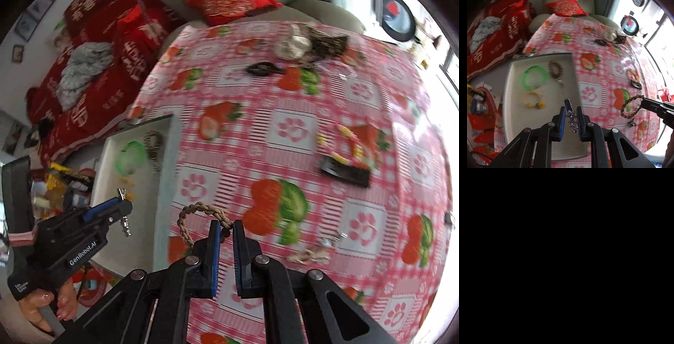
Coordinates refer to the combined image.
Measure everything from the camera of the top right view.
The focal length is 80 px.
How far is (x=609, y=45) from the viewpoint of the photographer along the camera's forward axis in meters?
0.324

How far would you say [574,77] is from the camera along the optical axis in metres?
0.231

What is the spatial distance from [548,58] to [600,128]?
237 millimetres

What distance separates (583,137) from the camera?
0.067 meters

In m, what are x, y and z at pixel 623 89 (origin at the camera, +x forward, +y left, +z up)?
(0.246, -0.191, -0.003)

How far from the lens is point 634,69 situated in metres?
0.292

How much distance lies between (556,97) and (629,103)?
0.254 metres

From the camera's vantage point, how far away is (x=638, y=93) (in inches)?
9.73

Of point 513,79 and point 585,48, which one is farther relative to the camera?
point 585,48

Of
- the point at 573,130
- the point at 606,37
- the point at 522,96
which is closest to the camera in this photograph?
the point at 573,130

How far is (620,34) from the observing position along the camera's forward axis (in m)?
0.404

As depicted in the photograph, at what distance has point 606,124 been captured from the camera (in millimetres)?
201

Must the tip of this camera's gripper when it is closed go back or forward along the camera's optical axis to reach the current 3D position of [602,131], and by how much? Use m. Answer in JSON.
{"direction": "back", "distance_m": 0.064}

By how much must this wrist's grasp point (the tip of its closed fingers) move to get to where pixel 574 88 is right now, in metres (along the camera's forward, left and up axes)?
(0.091, -0.009, 0.034)

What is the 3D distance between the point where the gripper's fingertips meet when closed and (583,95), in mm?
100

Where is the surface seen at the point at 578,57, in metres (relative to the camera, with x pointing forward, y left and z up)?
(0.270, -0.024, 0.109)

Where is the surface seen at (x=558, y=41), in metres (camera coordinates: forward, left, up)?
(0.293, 0.055, 0.196)

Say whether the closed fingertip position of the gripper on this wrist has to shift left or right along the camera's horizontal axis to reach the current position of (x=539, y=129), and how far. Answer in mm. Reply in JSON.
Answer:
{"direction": "left", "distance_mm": 35}

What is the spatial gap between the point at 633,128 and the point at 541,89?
341mm

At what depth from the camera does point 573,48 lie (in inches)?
11.26

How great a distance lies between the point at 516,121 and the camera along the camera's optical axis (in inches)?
6.86

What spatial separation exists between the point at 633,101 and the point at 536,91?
0.337 metres

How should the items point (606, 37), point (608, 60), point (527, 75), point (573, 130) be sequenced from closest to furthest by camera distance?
point (573, 130), point (527, 75), point (608, 60), point (606, 37)

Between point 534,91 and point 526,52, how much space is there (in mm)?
185

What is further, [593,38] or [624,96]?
[593,38]

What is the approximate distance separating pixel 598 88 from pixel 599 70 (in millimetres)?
70

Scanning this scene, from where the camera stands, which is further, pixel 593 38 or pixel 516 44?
pixel 516 44
